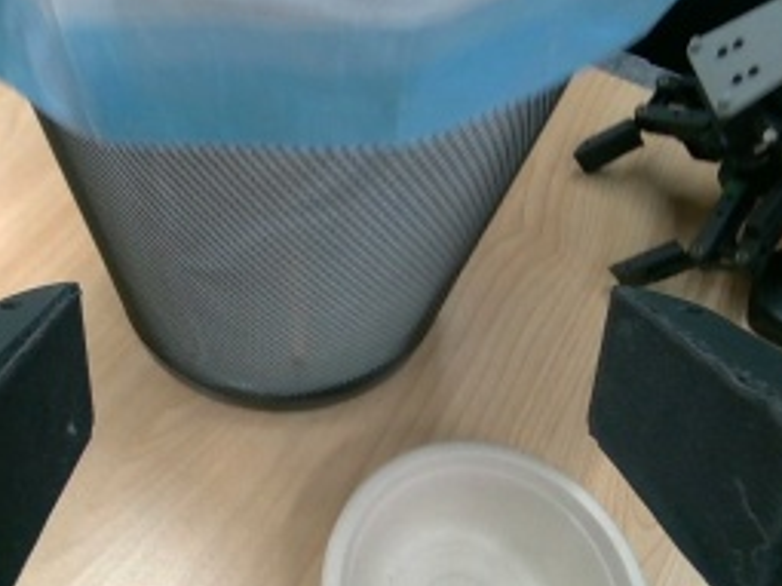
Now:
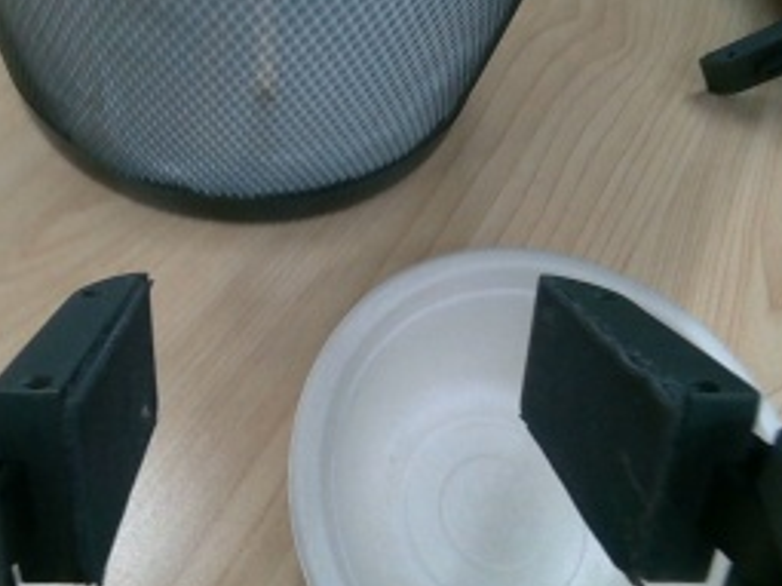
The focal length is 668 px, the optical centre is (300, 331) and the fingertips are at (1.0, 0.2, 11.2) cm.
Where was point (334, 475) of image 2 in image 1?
out of view
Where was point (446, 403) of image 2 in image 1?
[427, 537]
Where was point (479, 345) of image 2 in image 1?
[448, 501]
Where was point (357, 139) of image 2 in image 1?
[361, 344]
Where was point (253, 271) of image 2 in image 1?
[293, 446]
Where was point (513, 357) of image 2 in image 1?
[475, 506]
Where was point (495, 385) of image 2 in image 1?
[463, 525]
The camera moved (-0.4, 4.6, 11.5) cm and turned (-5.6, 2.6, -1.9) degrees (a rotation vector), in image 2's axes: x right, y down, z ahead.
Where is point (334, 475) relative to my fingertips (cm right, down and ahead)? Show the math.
Match in image 1: out of view, so can't triangulate
Estimated depth ≈ 16.7 cm
Right of the camera = (x − centre x) × depth ÷ focal length = (334 − 300) × 16.7 ÷ 668 = 0.8 cm
Down from the camera = (y − centre y) × depth ÷ focal length = (475 − 331) × 16.7 ÷ 668 = 3.6 cm
Offset = (right, down, depth) − fingertips = (0.8, 3.6, 16.7) − (1.0, 0.2, 11.2) = (-0.2, 3.4, 5.5) cm
If I closed now, would that point be between the fingertips? no
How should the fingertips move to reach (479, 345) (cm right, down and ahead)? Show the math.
Match in image 1: (448, 501)
Lens distortion: small
Without the rotation = (448, 501) rotated by (5.6, -2.6, 1.9) degrees = (409, 436)
Disparity in y = 436 − 345 = 91 px
Pixels from centre = 436 − 331 = 105 px
Depth = (focal length × move down − pixels from centre × move ahead) ÷ disparity = (668 × 4.6 − 105 × 11.5) ÷ 91 = (3072.8 − 1207.5) ÷ 91 = 1865.3 ÷ 91 = 20.5 cm
Right of the camera = (x − centre x) × depth ÷ focal length = (479 − 300) × 20.5 ÷ 668 = 5.5 cm
Down from the camera = (y − centre y) × depth ÷ focal length = (345 − 331) × 20.5 ÷ 668 = 0.4 cm
Offset = (right, down, depth) − fingertips = (5.5, 0.4, 20.5) − (1.0, 0.2, 11.2) = (4.5, 0.2, 9.3) cm
If I closed now, would that point be between the fingertips? no
